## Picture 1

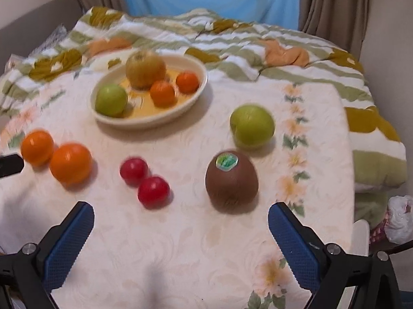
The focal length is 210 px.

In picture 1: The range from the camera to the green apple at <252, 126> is 22.1 cm.
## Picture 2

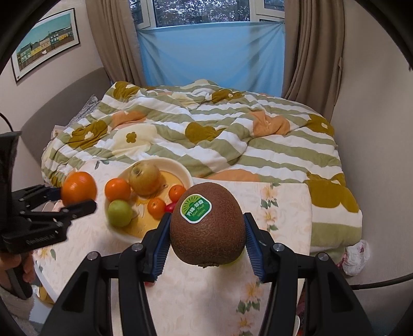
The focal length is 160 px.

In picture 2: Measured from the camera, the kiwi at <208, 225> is 8.9 cm away.
